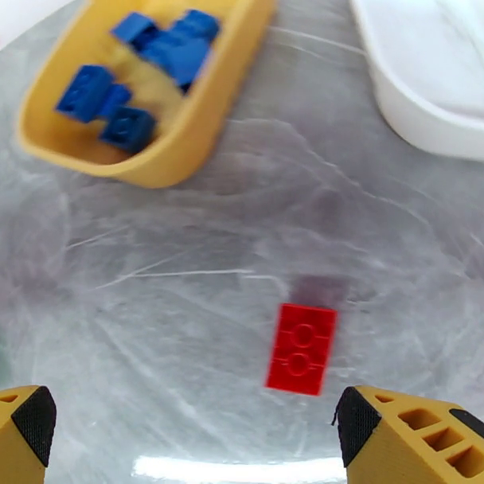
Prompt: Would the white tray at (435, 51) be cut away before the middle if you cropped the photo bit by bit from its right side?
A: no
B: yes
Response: B

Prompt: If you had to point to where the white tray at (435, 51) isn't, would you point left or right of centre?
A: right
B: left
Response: B

